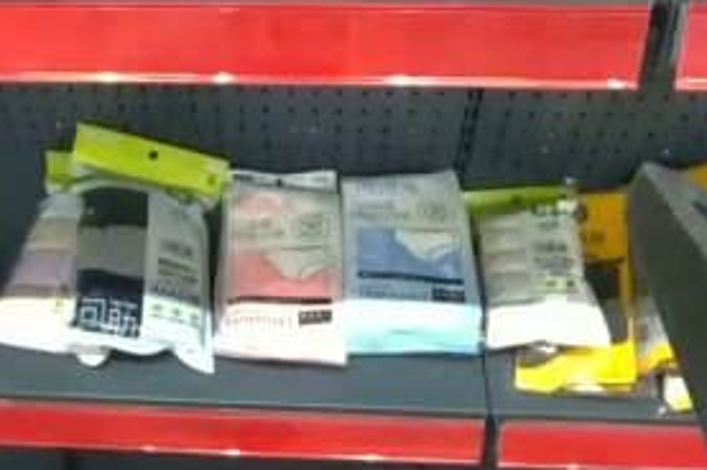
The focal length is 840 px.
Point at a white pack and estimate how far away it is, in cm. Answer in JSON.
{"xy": [282, 208], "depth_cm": 82.4}
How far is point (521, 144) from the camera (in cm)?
85.2
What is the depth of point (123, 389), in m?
0.743
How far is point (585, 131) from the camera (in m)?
0.841
